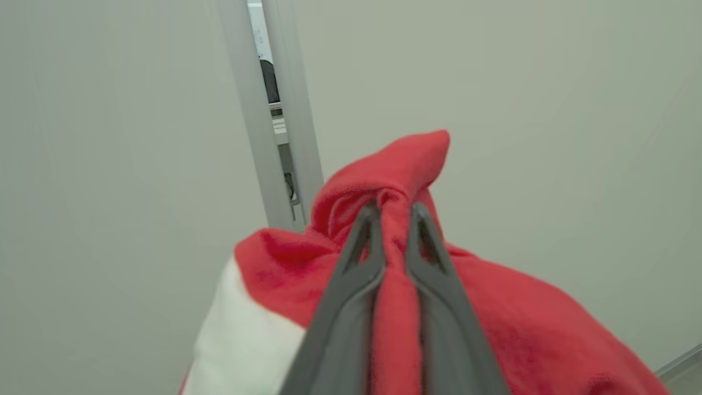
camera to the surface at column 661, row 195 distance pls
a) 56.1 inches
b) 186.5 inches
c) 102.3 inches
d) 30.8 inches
d

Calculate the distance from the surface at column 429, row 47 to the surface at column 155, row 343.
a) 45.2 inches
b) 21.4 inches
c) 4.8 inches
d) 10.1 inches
b

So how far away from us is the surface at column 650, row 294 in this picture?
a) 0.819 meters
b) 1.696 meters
a

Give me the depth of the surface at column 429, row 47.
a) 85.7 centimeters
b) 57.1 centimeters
b

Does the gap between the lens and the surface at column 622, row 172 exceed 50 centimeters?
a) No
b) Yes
b

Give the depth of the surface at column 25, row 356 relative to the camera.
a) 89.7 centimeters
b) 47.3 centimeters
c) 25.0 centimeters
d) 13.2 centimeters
b

